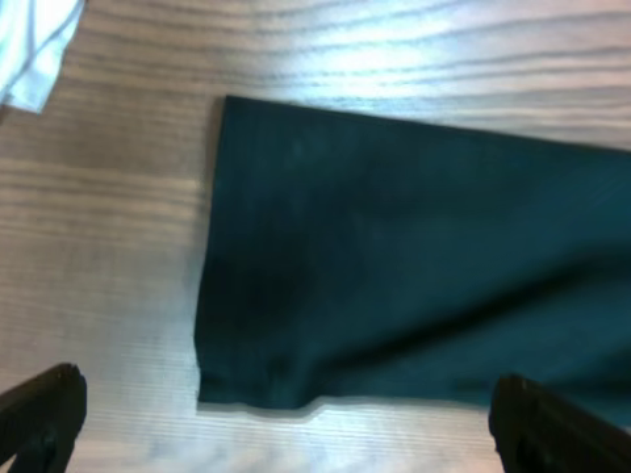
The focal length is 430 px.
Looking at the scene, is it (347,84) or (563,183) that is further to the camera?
(563,183)

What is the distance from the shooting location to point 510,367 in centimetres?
24.6

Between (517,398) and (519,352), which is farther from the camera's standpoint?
(519,352)

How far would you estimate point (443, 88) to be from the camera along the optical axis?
208 millimetres

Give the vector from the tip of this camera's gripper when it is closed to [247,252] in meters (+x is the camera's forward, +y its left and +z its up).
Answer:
(0.120, 0.028, 0.026)

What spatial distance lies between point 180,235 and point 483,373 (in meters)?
0.18

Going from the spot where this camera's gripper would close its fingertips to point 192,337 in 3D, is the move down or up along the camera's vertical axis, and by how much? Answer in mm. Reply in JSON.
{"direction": "down", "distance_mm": 21}

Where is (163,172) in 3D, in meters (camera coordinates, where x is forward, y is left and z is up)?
(0.202, 0.074, 0.031)

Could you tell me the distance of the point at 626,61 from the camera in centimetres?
21.6

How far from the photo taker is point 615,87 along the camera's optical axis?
219mm

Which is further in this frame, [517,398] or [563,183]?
[563,183]

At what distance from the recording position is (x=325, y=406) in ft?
0.84

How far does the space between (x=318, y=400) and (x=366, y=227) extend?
10.3cm

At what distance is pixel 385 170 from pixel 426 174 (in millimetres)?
21

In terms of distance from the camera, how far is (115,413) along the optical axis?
239 millimetres

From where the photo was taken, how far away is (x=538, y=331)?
9.51 inches

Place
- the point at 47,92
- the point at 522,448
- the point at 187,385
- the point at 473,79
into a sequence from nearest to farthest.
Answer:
the point at 522,448, the point at 47,92, the point at 473,79, the point at 187,385

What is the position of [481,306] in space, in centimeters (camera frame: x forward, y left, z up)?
(24.0, -9.1, -3.9)

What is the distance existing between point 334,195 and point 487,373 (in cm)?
13.6

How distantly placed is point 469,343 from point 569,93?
0.450 feet

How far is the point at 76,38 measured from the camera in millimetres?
180

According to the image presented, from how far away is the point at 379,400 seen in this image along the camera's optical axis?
9.95 inches

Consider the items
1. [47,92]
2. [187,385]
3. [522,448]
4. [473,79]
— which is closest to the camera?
[522,448]

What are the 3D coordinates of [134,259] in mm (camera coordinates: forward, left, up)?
(213, 93, -12)

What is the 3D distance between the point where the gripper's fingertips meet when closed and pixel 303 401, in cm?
15.4

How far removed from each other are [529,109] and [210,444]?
0.840ft

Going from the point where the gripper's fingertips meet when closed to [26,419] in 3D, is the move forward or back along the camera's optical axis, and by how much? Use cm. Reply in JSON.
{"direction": "back", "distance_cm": 2.3}
